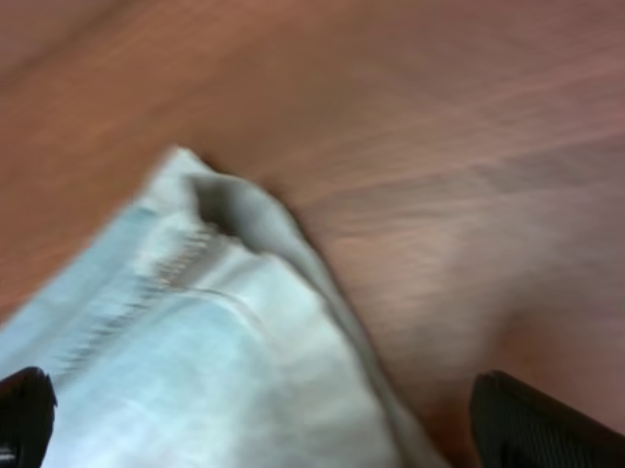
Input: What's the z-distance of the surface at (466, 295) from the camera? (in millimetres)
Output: 169
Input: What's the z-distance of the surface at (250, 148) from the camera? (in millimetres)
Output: 207
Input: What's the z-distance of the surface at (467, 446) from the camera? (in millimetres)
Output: 162
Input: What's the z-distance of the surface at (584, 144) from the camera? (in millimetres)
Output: 163
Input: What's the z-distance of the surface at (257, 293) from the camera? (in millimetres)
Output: 193
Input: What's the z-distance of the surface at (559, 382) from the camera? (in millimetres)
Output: 156
